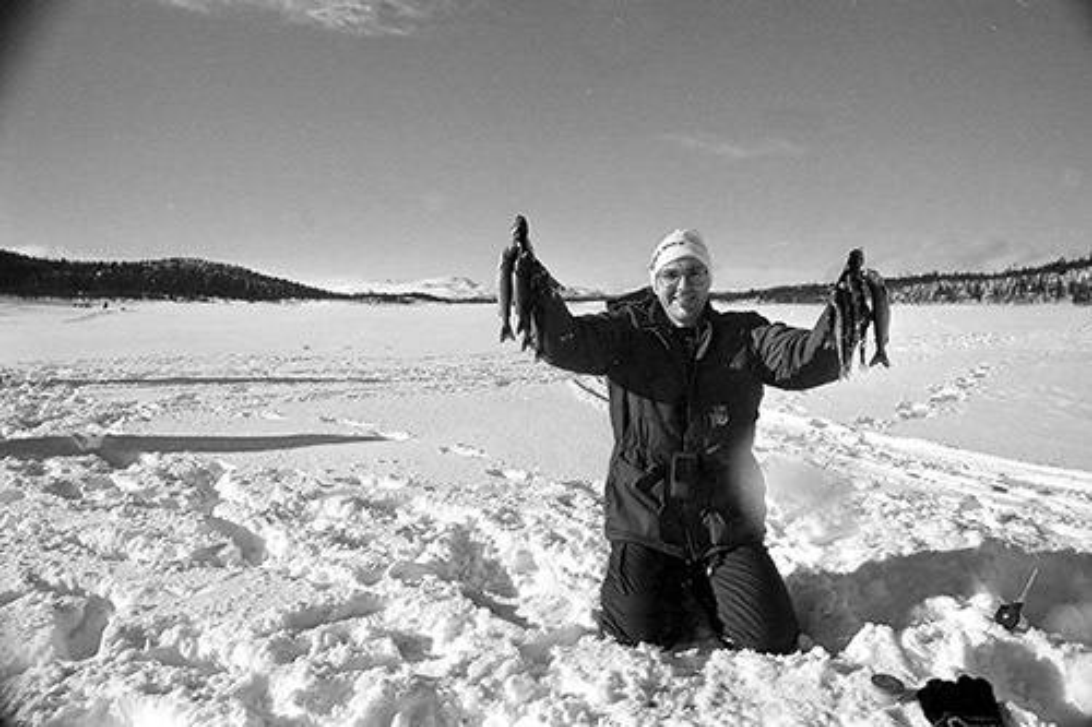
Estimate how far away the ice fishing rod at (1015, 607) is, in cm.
257.4
